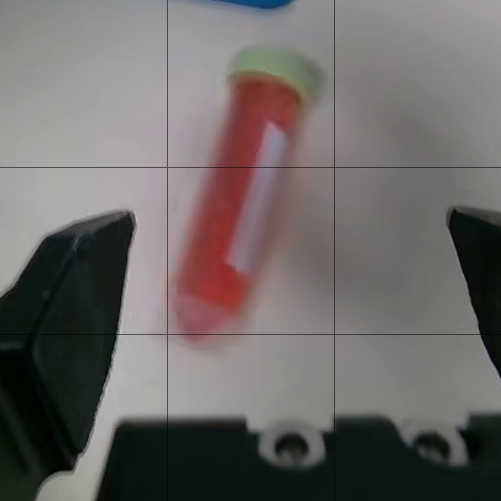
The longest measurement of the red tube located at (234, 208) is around 116 mm.
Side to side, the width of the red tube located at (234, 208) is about 28 mm.
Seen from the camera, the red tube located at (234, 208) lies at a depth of 177 mm.
